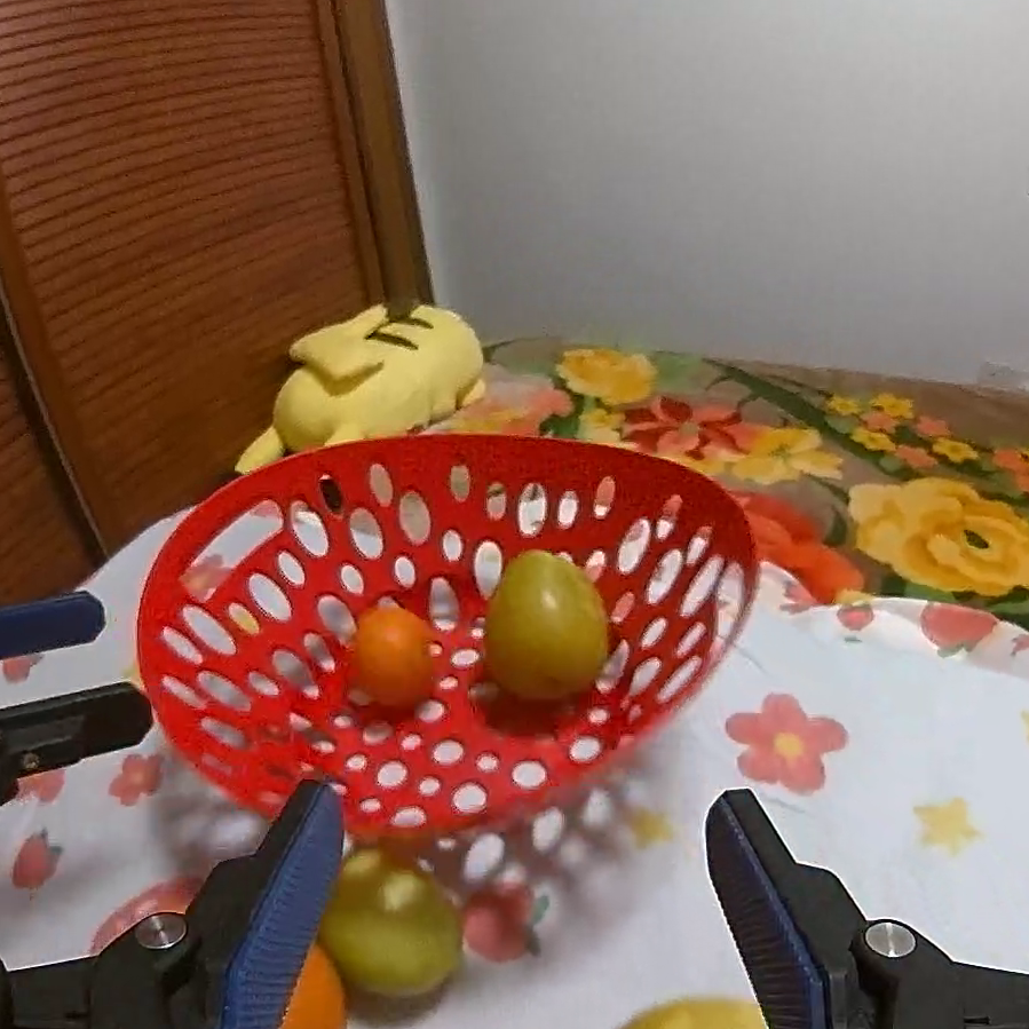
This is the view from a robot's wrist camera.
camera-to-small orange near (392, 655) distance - 12.5 inches
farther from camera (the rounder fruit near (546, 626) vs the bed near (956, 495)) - the bed
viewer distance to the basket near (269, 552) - 12.9 inches
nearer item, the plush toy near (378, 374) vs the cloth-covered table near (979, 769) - the cloth-covered table
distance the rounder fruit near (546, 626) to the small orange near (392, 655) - 2.8 inches
